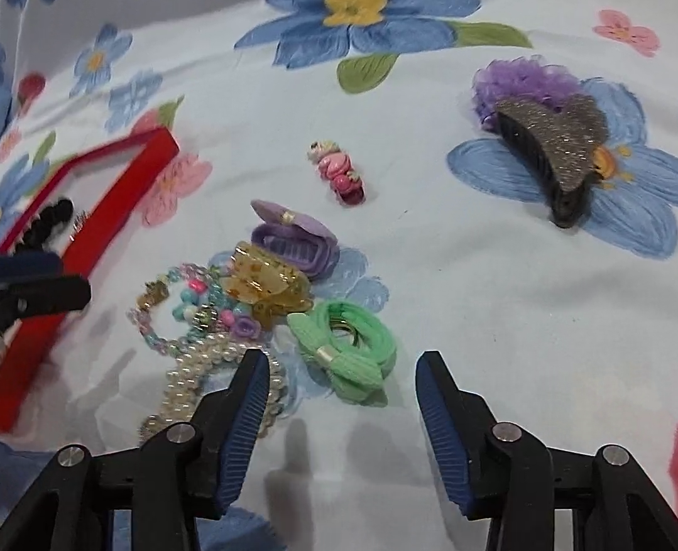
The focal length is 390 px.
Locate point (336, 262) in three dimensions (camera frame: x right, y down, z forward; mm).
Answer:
(-1, -6, 195)

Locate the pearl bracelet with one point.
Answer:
(199,381)

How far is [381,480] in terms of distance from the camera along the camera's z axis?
5.08 inches

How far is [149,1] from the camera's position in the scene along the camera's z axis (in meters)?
0.417

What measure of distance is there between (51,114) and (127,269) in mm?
505

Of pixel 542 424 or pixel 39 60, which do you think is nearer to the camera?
pixel 542 424

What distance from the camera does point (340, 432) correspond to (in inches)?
5.68

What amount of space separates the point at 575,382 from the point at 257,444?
13.2 cm

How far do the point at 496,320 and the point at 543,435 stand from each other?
0.181 feet

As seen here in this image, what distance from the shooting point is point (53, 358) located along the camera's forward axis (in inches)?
8.10

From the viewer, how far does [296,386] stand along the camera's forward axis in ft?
0.532

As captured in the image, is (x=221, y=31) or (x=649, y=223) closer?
(x=649, y=223)

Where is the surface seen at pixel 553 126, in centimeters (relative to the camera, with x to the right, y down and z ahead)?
(11.8, -8.0, 17.8)

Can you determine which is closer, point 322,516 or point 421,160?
point 322,516

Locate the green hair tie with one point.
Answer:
[345,352]

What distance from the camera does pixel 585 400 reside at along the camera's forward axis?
124 mm

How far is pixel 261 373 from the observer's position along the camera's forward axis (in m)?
0.111

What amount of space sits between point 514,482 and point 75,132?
2.052 ft

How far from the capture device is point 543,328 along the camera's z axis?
5.85 inches
